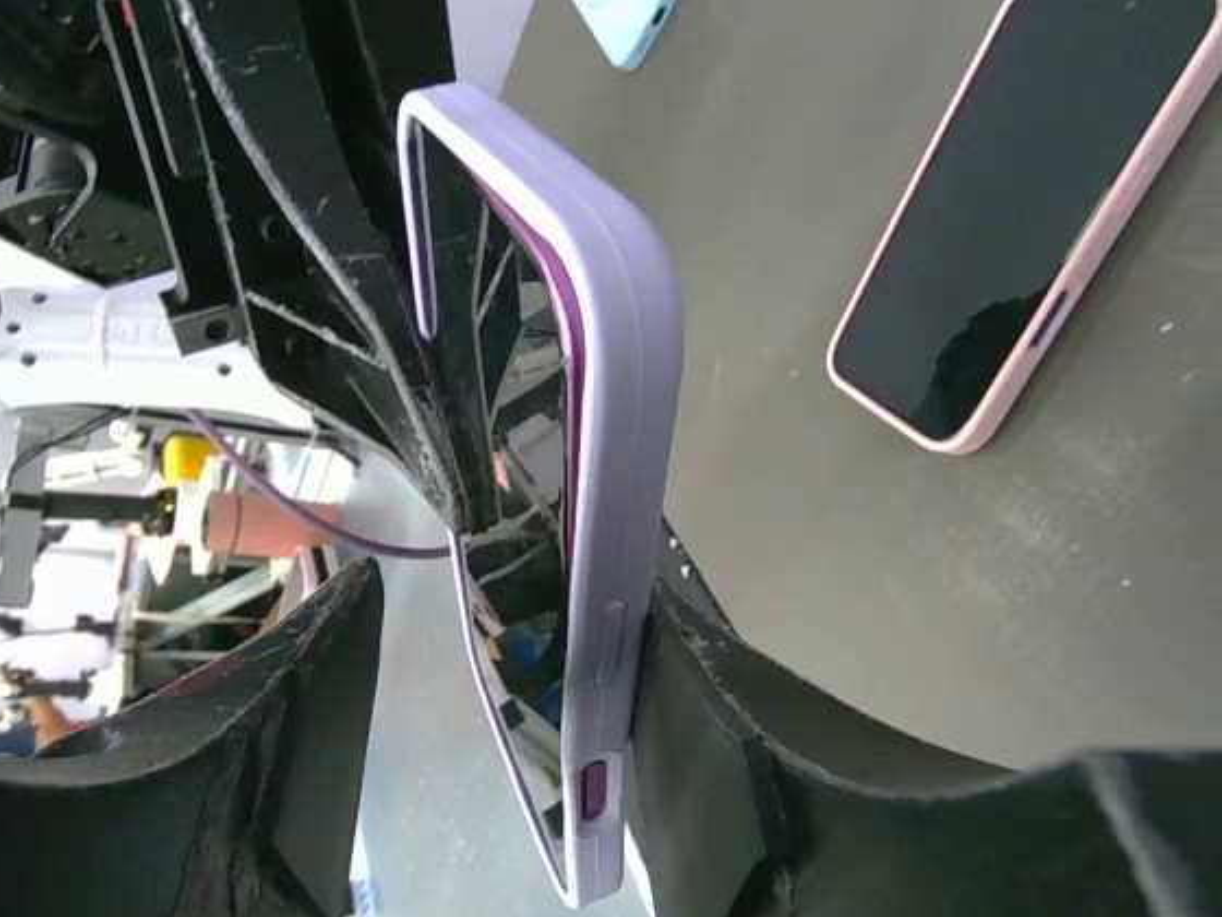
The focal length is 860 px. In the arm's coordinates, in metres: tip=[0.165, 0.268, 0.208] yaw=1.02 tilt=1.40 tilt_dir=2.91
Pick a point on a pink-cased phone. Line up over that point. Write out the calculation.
Pink-cased phone: pixel (1087, 243)
Where the gripper would land: (1120, 645)
Gap right in the image ~ 0.025 m, after correcting for the viewing angle (in raw pixels, the point is left of the landing spot)
Gap up in the image ~ 0.113 m
Image right, in the arm's axes = (cos(yaw), sin(yaw)) = (cos(1.02), sin(1.02)) = (0.523, 0.852)
Image up, in the arm's axes = (-sin(yaw), cos(yaw)) = (-0.852, 0.523)
Move = gap right * image right + gap up * image up = 0.025 * (0.523, 0.852) + 0.113 * (-0.852, 0.523) = (-0.083, 0.080) m
New position = tip + move = (0.165, 0.268) + (-0.083, 0.080) = (0.082, 0.348) m
Length of the move = sqrt((-0.083)**2 + 0.080**2) = 0.115 m
Lined up to begin with (within 0.02 m)? 0.115 >= 0.02, so no
